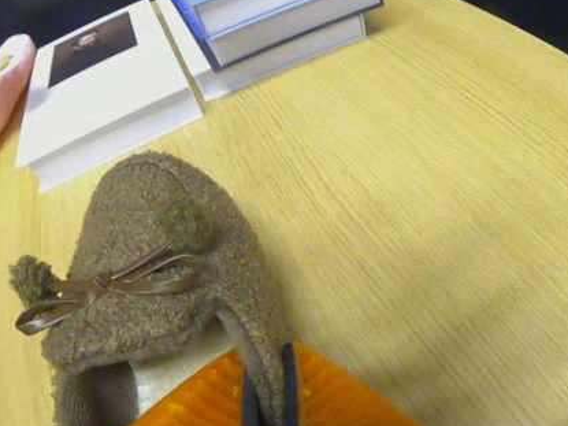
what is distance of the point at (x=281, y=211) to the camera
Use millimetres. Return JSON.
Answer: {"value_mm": 272}
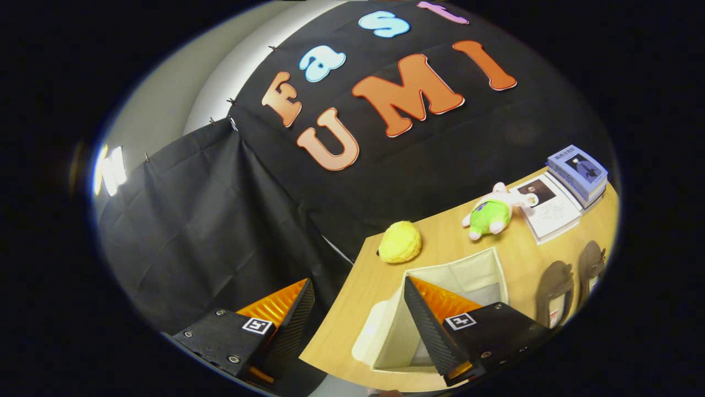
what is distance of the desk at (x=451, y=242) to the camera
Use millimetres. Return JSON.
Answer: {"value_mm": 542}
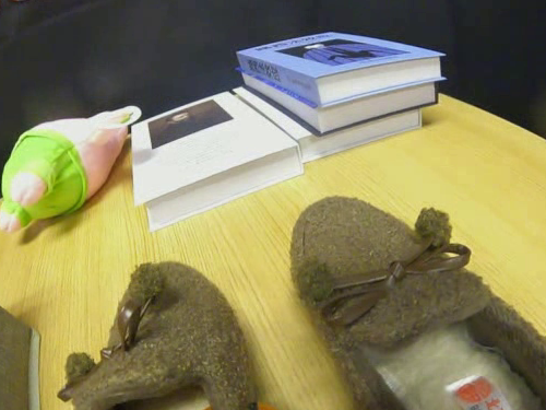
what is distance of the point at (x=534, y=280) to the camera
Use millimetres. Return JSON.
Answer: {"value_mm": 187}
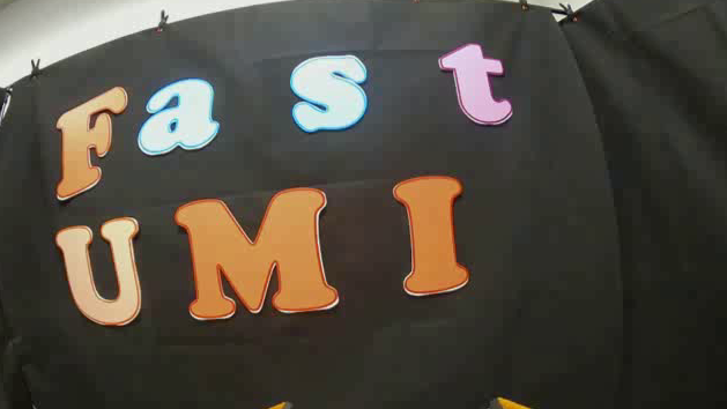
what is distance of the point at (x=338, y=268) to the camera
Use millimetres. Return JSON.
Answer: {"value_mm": 850}
